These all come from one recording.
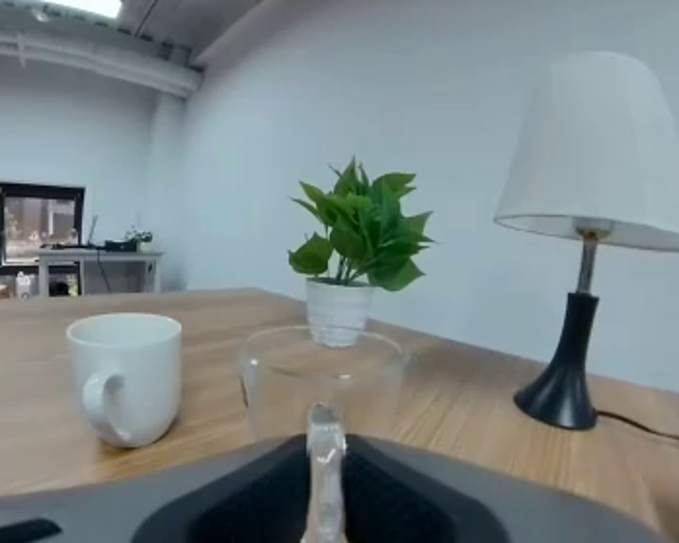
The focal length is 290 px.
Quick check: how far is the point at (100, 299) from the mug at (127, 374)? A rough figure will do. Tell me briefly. It's about 527 mm.
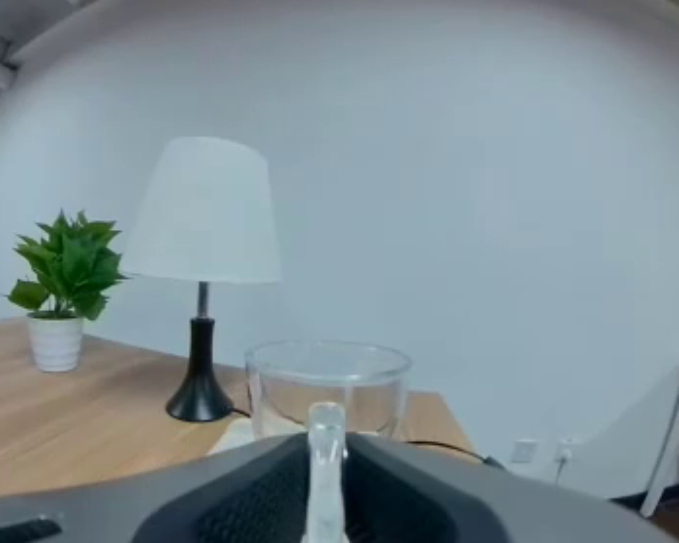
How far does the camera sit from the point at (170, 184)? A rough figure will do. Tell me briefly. 290 mm or so.
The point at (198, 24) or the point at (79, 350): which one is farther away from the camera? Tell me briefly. That would be the point at (198, 24).
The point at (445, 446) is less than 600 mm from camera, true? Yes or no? yes
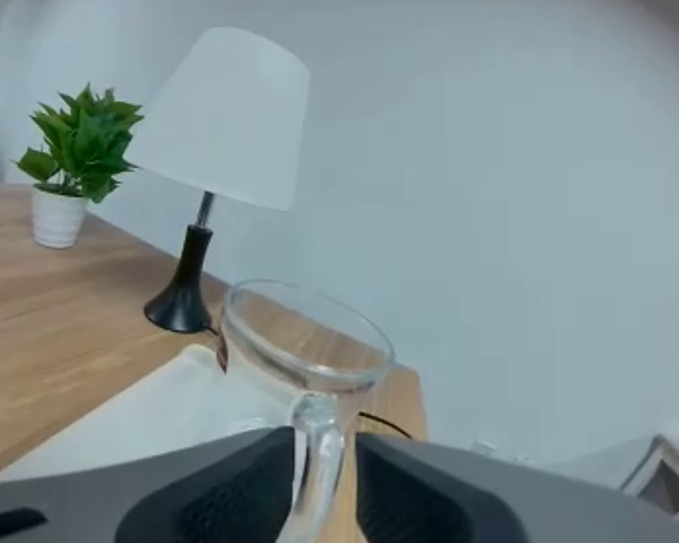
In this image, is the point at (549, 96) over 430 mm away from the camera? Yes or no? yes
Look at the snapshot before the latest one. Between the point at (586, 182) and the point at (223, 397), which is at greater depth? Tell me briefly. The farther one is the point at (586, 182).
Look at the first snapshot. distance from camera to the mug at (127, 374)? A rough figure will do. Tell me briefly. Maybe 145 mm.
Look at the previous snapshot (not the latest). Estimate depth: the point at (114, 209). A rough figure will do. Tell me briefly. About 1163 mm from the camera.
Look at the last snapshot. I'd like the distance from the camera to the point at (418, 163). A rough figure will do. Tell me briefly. The point at (418, 163) sits about 906 mm away.
